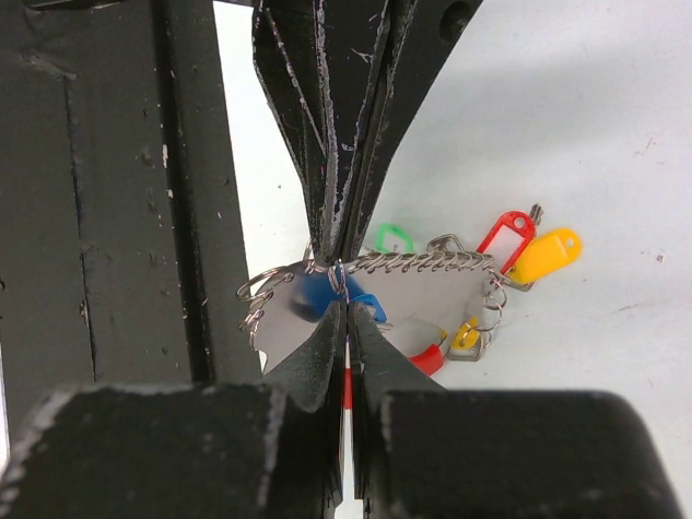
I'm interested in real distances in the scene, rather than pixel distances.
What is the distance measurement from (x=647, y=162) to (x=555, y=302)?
0.340 ft

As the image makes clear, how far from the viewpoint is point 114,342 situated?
26.3 centimetres

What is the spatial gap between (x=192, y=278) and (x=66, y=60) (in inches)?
6.48

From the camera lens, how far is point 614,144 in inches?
10.19

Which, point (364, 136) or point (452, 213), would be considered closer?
point (364, 136)

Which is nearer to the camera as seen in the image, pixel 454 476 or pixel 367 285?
pixel 454 476

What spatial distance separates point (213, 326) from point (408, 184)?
15.0 cm

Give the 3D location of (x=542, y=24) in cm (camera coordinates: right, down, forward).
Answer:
(12.5, -14.9, 26.7)

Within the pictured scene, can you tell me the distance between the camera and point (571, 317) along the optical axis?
0.827 ft

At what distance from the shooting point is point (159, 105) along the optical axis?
0.274 metres

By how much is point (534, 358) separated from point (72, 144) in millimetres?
316

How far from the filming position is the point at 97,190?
0.886ft

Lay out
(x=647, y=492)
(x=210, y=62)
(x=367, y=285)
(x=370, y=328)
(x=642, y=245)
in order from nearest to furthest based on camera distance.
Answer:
(x=647, y=492)
(x=370, y=328)
(x=367, y=285)
(x=642, y=245)
(x=210, y=62)

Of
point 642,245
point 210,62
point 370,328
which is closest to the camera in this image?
point 370,328

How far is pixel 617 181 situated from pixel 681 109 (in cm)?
6.1

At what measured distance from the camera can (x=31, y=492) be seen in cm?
3.0

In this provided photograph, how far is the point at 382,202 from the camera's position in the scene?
0.865 feet

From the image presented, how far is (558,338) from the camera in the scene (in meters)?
0.251

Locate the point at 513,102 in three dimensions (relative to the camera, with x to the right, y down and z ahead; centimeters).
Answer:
(10.4, -9.8, 26.4)

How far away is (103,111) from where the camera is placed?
274 mm

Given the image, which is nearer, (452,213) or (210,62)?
(452,213)

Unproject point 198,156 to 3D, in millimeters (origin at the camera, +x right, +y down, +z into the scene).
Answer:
(-96, -67, 279)
